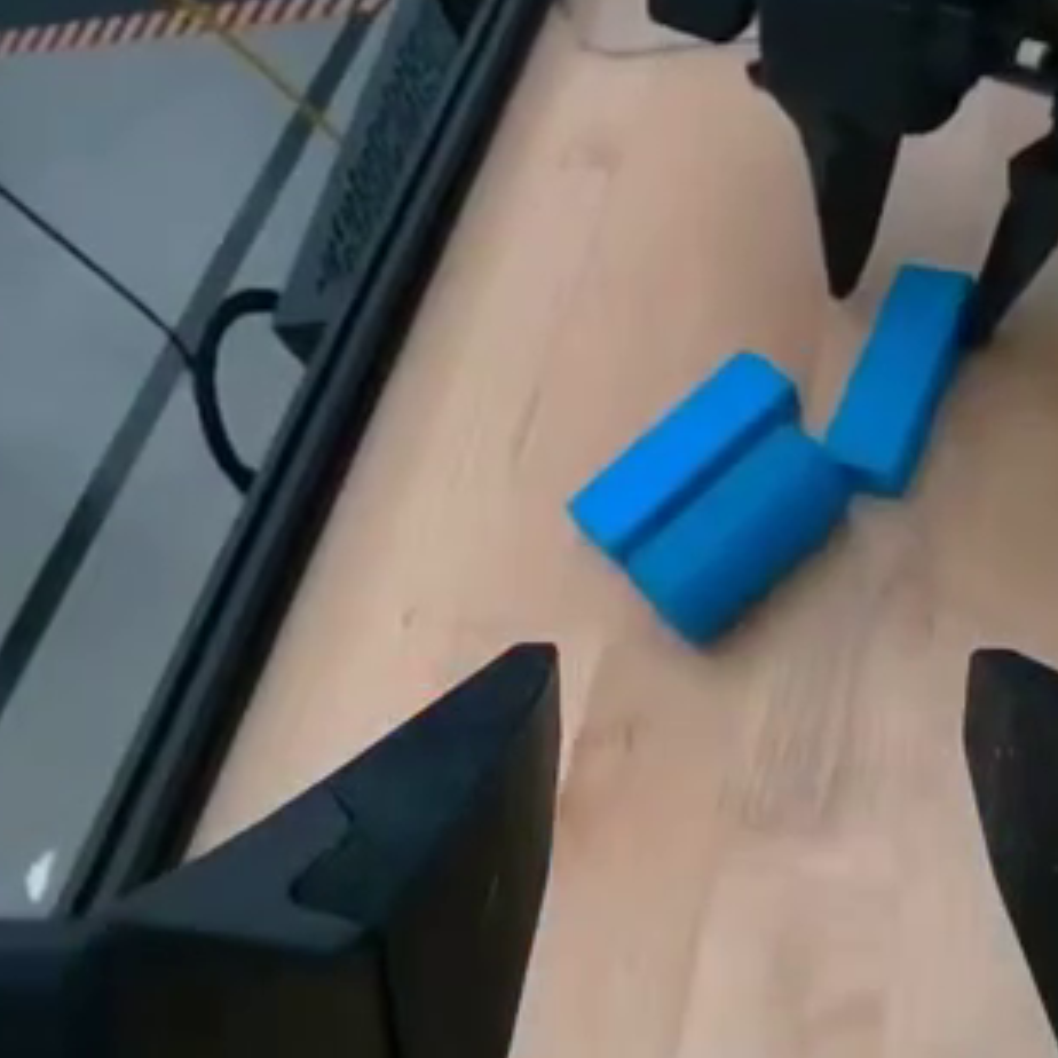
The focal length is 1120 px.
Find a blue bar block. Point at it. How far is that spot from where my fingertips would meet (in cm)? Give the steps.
Where the fingertips would meet: pixel (775, 709), depth ≈ 11.0 cm
Blue bar block: pixel (912, 355), depth ≈ 33.0 cm
Forward = object depth − fingertip depth = 33.0 − 11.0 = 22.0 cm
Right of the fingertips ≈ 6.1 cm
Down from the fingertips ≈ -6.6 cm
Distance = √(forward² + right² + down²) = √(22.0² + 6.1² + (-6.6)²) = 23.8 cm
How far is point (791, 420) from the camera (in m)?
0.341
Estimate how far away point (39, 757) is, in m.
1.454
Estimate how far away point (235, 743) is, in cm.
34.3
